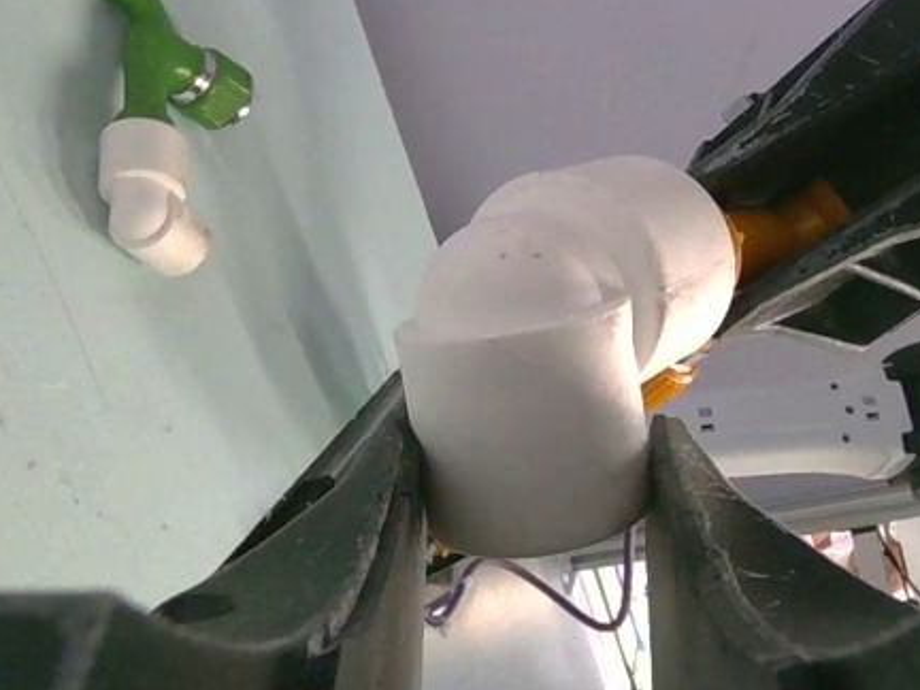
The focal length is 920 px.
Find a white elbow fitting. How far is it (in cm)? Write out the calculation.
Position in the image: (158, 226)
Opposite edges: (130, 117), (169, 276)
Apparent size = sqrt((169 - 130)^2 + (276 - 117)^2) = 164 px
Actual size ≈ 7.3 cm
Depth = focal length * actual size / apparent size = 920 * 7.3 / 164 = 41.0 cm
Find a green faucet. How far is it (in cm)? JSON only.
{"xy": [188, 77], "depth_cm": 45.6}
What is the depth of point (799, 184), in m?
0.23
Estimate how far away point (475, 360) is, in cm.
11.6
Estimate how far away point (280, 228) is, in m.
0.56
